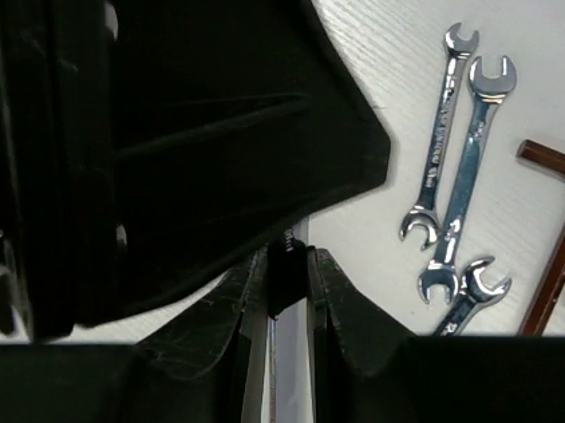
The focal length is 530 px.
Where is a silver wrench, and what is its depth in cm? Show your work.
Pixel: (422, 213)
Opposite edges: (420, 227), (464, 40)
Size in the image = √((464 − 420)² + (227 − 40)²) = 192 px
True size ≈ 10.2 cm
Depth = focal length × true size ÷ size in the image = 530 × 10.2 ÷ 192 = 28.2 cm
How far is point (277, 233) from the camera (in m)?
0.104
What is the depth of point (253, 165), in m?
0.097
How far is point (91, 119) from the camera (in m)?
0.071
